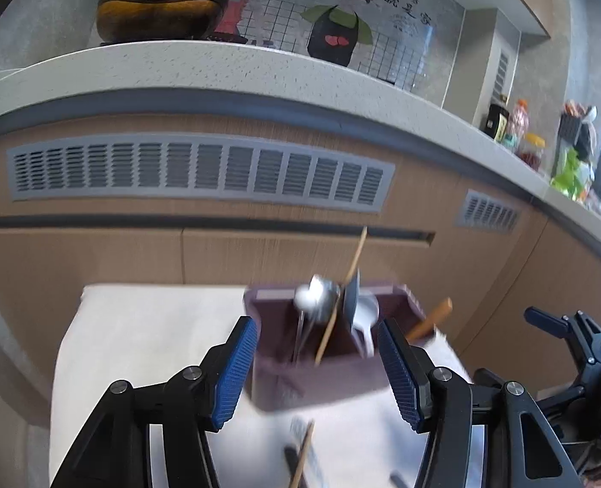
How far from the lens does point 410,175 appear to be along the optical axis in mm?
374

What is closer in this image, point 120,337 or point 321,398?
point 321,398

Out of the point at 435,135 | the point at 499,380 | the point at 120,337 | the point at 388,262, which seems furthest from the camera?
the point at 388,262

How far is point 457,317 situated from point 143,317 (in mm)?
816

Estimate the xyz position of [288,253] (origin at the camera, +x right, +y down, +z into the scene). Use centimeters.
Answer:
(-1.8, 1.5, 39.2)

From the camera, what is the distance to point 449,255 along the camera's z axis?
50.7 centimetres

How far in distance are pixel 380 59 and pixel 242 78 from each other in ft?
2.572

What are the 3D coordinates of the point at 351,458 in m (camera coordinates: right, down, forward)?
(0.048, 0.217, 0.197)

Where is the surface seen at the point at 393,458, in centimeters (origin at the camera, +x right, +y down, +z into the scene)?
(9.6, 22.8, 19.8)

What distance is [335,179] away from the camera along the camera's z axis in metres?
0.346

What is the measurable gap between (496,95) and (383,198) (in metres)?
0.864

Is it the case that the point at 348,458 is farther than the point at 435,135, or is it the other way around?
the point at 435,135

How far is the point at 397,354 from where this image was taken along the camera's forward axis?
0.293 feet

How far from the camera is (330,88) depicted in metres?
0.256

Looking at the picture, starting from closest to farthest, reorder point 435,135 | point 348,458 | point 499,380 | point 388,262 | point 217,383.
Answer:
point 217,383
point 499,380
point 348,458
point 435,135
point 388,262

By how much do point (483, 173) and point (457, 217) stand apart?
107 mm

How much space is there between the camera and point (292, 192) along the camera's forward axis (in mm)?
340

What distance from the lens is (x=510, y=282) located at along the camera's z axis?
1.987 ft

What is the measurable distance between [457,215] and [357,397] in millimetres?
386

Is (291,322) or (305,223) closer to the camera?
(291,322)

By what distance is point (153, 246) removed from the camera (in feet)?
1.062

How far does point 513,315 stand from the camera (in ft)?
1.913

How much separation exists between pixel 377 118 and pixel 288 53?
133 millimetres
